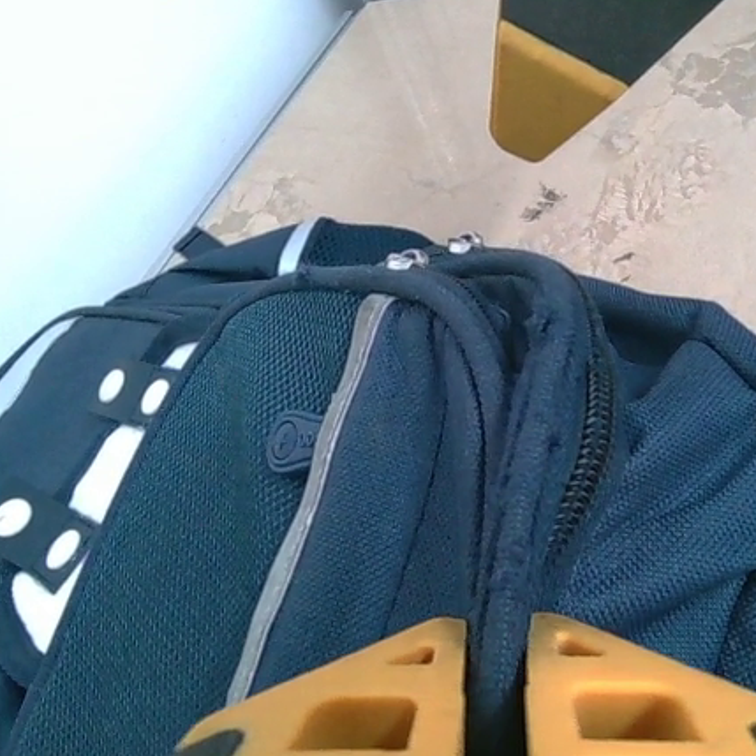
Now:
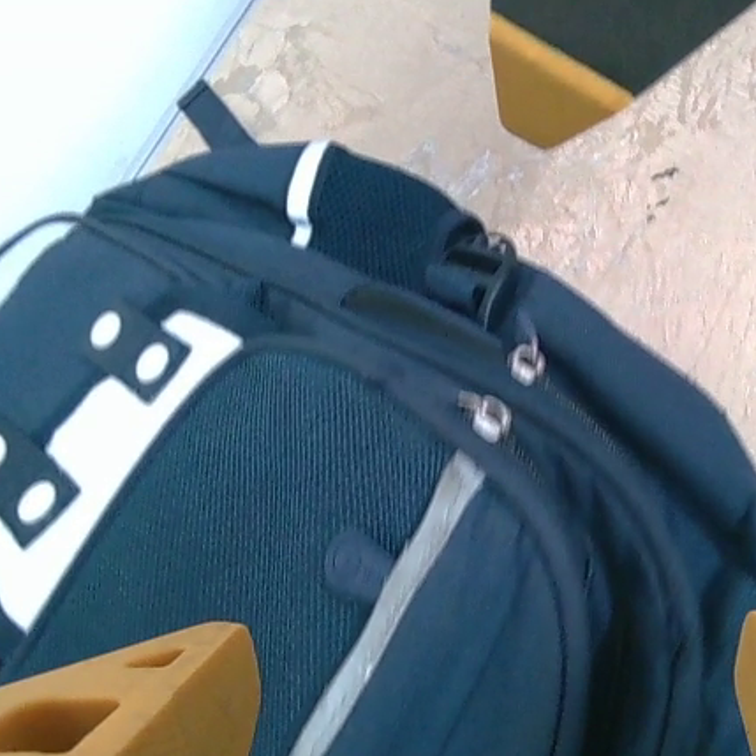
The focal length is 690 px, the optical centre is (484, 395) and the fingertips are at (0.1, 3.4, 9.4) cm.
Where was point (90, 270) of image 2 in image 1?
[94, 346]
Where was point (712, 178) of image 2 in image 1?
[664, 257]
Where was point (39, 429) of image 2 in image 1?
[61, 488]
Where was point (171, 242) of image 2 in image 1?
[166, 304]
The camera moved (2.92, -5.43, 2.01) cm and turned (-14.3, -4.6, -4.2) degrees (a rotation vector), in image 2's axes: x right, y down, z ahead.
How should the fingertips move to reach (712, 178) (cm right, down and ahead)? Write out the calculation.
In image 1: (664, 257)
Lens distortion: small
Corrected for the turn = (664, 257) rotated by (14.3, 4.6, 4.2) degrees = (761, 76)
Shift in y = 76 - 178 = -102 px
Pixels from centre = 76 - 395 = -319 px
Depth = (focal length · move down - pixels from centre · move ahead) / shift = (690 · (-5.43) - (-319) · 2.01) / (-102) = (-3746.7 - (-641.19)) / (-102) = -3105.51 / (-102) = 30.4 cm
Right of the camera ≈ 10.2 cm
Down from the camera ≈ -9.7 cm
Offset = (right, down, depth) - fingertips = (10.2, -9.7, 30.4) - (0.1, 3.4, 9.4) = (10.1, -13.1, 21.0) cm
If I closed now, would that point be between the fingertips? no
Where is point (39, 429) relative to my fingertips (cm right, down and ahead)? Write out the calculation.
In image 1: (61, 488)
Lens distortion: small
Corrected for the turn = (61, 488) rotated by (14.3, 4.6, 4.2) degrees = (134, 287)
Shift in y = 287 - 429 = -142 px
Pixels from centre = 287 - 395 = -108 px
Depth = (focal length · move down - pixels from centre · move ahead) / shift = (690 · (-5.43) - (-108) · 2.01) / (-142) = (-3746.7 - (-217.08)) / (-142) = -3529.62 / (-142) = 24.9 cm
Right of the camera ≈ -16.3 cm
Down from the camera ≈ 1.2 cm
Offset = (right, down, depth) - fingertips = (-16.3, 1.2, 24.9) - (0.1, 3.4, 9.4) = (-16.4, -2.2, 15.5) cm
If I closed now, would that point be between the fingertips? no
